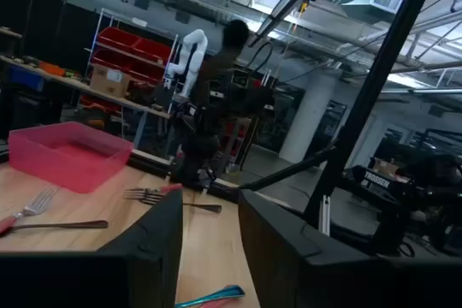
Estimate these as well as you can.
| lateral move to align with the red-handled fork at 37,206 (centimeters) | 26.0 left |
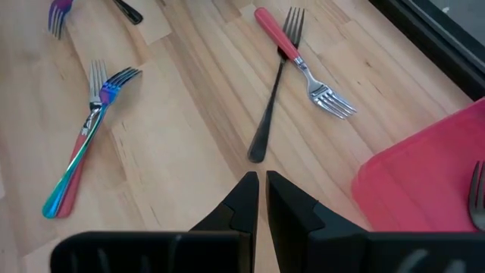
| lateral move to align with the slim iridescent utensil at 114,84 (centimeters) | 16.6 left |
